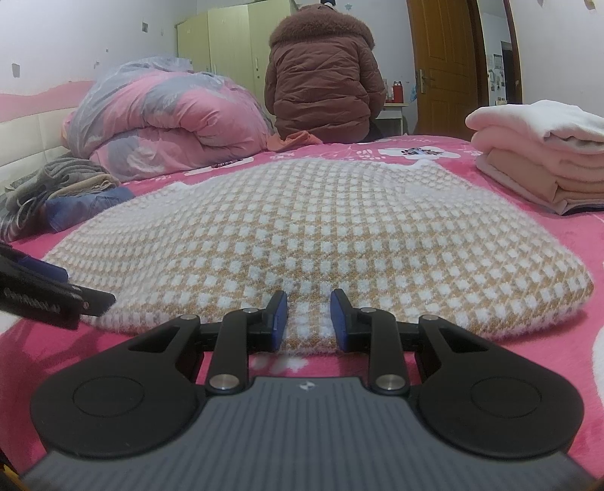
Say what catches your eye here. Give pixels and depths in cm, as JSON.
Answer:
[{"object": "brown jacket", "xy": [321, 83], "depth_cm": 93.2}]

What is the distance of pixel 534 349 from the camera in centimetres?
10.4

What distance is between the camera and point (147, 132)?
2.512ft

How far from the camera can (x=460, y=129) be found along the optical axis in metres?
2.043

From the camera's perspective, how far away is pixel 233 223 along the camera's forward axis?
0.190 meters

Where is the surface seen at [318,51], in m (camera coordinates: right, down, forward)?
(0.040, -0.695, 0.903)

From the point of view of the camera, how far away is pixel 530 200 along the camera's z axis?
336 millimetres

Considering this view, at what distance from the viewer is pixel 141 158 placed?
2.499 ft

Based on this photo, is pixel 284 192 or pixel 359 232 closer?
pixel 359 232

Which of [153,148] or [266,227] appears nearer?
[266,227]

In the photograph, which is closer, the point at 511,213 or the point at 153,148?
the point at 511,213

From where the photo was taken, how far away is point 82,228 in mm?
251

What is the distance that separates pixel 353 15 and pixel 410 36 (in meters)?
0.532

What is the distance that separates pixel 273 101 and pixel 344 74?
0.335 meters

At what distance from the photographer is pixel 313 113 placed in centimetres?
97.9

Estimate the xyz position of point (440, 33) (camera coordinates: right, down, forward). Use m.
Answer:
(1.086, -1.652, 1.679)

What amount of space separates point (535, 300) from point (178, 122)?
89.4cm

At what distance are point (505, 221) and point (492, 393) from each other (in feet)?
0.584
